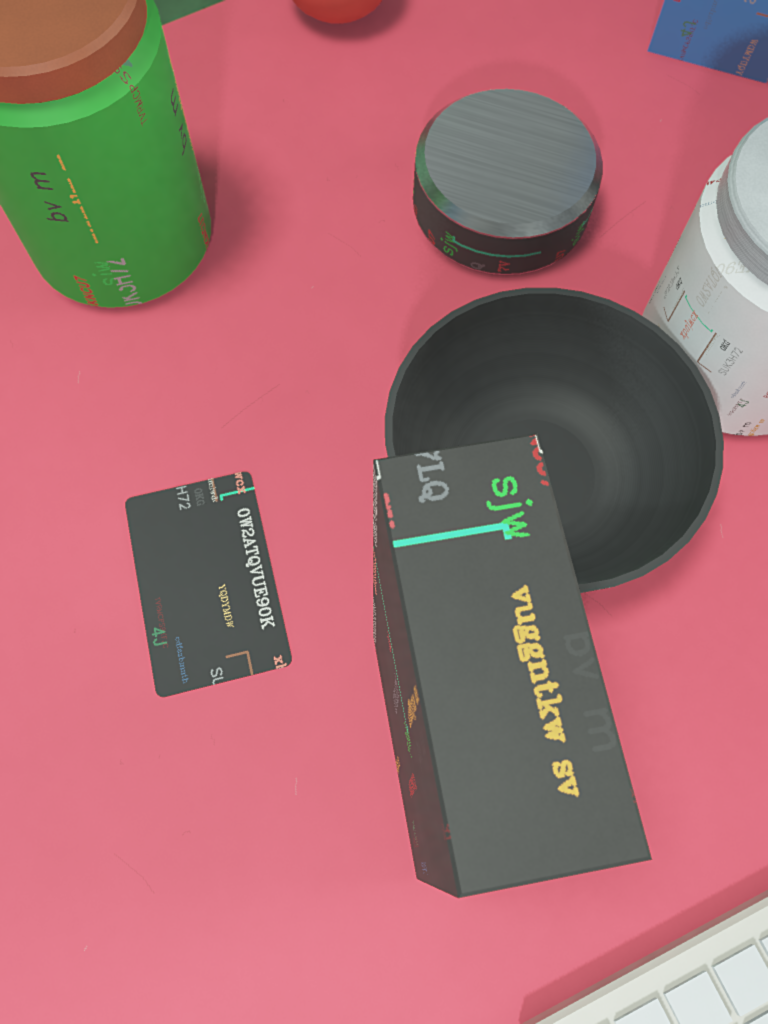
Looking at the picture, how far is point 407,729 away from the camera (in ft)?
0.758

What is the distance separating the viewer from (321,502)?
374 mm

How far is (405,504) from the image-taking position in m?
0.191

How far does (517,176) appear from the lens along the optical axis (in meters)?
0.394

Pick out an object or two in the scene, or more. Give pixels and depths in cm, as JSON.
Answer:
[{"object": "bowl", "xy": [585, 413], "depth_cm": 38.4}, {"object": "can", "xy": [505, 181], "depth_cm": 39.3}]

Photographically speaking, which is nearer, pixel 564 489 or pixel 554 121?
pixel 564 489

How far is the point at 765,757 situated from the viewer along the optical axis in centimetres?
33.8

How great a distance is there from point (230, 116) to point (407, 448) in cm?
21.7

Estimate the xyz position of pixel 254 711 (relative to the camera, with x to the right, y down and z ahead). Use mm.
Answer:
(-50, 77, 342)

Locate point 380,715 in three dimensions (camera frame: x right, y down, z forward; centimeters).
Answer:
(-0.1, 7.8, 34.2)

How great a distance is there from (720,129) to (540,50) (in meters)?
0.103

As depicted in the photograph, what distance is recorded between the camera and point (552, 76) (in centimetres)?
46.2

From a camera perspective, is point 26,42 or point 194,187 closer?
point 26,42

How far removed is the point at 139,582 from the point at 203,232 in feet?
0.532

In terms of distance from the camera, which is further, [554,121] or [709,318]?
[554,121]

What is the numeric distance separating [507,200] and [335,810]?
26.4cm

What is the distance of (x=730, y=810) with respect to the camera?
0.331m

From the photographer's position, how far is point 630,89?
1.508 ft
